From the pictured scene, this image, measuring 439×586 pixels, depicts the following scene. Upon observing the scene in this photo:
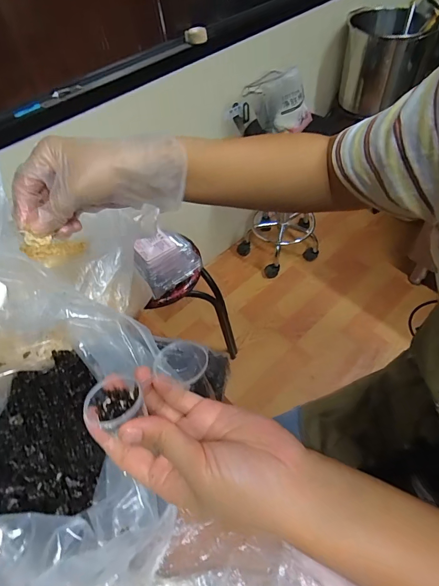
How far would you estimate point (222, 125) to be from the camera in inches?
52.44

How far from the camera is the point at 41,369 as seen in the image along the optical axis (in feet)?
1.286

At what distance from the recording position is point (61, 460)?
353 mm

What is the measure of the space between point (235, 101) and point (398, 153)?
112.7 cm

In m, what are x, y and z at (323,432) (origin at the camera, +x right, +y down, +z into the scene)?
(0.168, 0.226, 0.576)

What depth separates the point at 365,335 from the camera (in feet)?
4.690

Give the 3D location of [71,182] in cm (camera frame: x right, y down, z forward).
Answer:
(-12.7, -9.5, 31.4)

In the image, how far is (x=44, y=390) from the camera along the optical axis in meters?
0.378

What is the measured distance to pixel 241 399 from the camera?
127.8 cm

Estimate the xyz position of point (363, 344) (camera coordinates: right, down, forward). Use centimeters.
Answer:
(56.5, 20.2, 139.6)

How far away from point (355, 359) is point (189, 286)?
74.6 centimetres

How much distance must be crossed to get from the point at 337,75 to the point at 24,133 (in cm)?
144.7

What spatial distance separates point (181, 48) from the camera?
1042 mm

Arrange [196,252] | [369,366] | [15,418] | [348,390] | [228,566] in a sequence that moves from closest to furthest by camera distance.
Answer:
[228,566]
[15,418]
[348,390]
[196,252]
[369,366]

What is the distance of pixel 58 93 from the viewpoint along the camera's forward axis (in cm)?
88.1

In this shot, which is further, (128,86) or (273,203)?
(128,86)

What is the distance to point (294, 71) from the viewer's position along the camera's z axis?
1114 millimetres

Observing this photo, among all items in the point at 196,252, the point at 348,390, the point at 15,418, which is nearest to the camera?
the point at 15,418

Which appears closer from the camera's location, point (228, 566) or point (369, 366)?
point (228, 566)

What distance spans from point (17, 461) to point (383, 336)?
1371 mm

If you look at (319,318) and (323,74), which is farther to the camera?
(323,74)

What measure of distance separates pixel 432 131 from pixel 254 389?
112.2cm

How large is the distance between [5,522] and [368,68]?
1876mm
